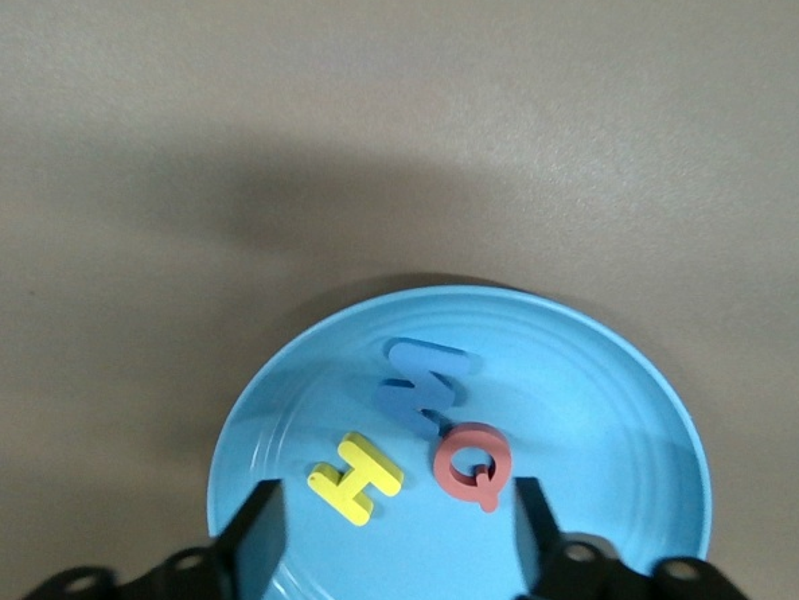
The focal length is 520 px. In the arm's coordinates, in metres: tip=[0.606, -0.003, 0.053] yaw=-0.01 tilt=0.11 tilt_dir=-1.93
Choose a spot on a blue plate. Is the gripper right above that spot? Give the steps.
Blue plate: at (593, 421)
Where the gripper would land: (410, 425)
Offset right in the picture ≈ 0.075 m
Offset up in the picture ≈ 0.002 m
Picture right, in the arm's axes = (cos(yaw), sin(yaw)) = (cos(-0.01), sin(-0.01)) = (1.000, -0.010)
Picture up, in the arm's axes = (-sin(yaw), cos(yaw)) = (0.010, 1.000)
Move = offset right · picture right + offset up · picture up = 0.075 · (1.000, -0.010) + 0.002 · (0.010, 1.000) = (0.075, 0.001) m
Target = tip + move = (0.606, -0.003) + (0.075, 0.001) = (0.681, -0.002) m
Distance to move = √(0.075² + 0.001²) = 0.075 m
Lined up (within 0.02 m)? 0.075 ≥ 0.02, so no
